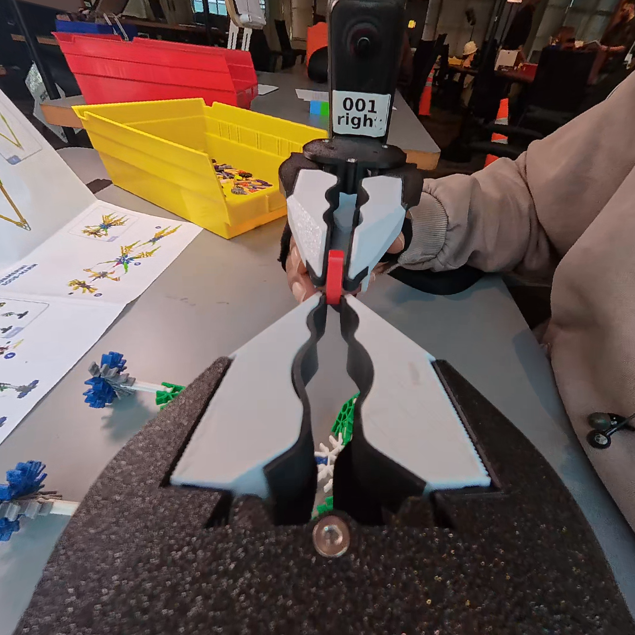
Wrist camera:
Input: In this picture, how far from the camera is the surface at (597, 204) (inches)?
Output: ~11.9in
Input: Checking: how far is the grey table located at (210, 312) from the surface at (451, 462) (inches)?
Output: ~11.3in
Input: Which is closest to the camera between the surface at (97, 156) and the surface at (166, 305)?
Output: the surface at (166, 305)
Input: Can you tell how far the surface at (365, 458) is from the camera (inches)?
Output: ~2.8in
